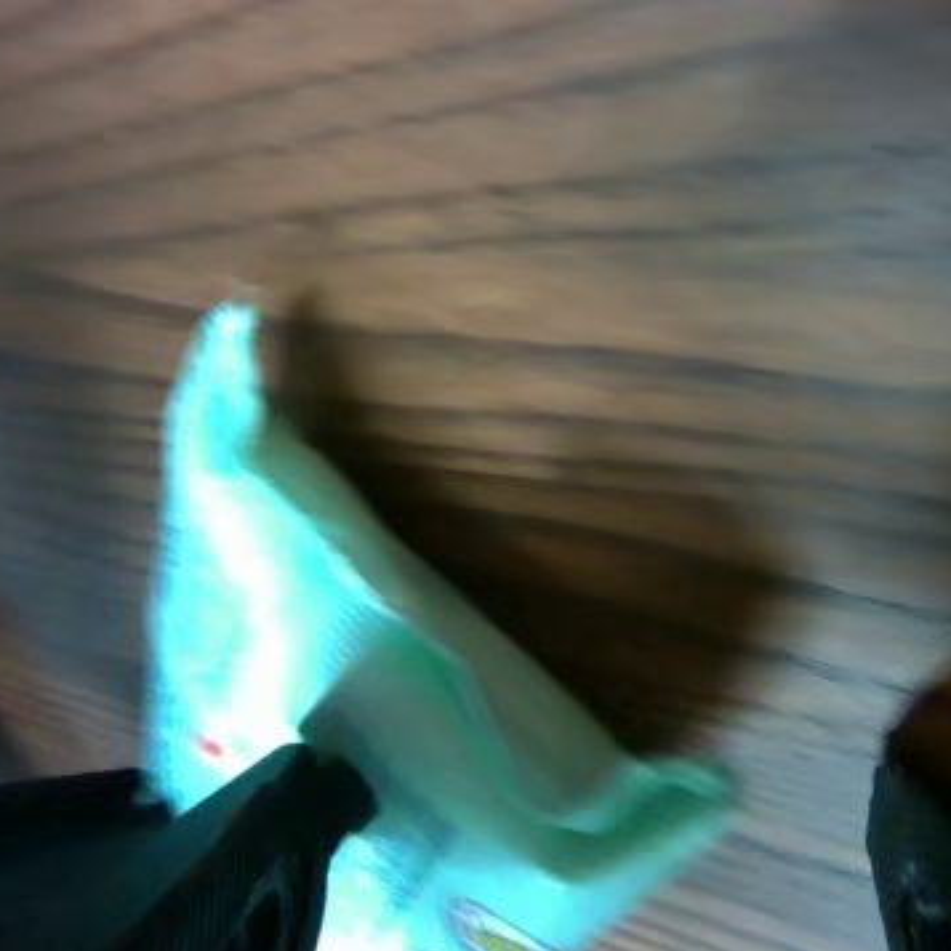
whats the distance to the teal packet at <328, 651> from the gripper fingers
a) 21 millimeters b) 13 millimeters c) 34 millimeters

c) 34 millimeters

